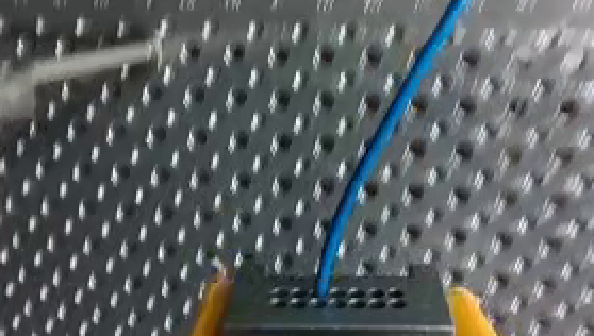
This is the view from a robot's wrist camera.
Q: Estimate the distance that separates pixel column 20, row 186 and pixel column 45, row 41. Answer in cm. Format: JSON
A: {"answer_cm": 7.5}
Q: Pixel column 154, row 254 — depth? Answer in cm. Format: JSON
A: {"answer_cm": 32.2}
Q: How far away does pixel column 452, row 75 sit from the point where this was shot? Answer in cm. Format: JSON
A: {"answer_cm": 26.5}
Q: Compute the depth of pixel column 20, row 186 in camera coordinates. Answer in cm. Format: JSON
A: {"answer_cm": 32.9}
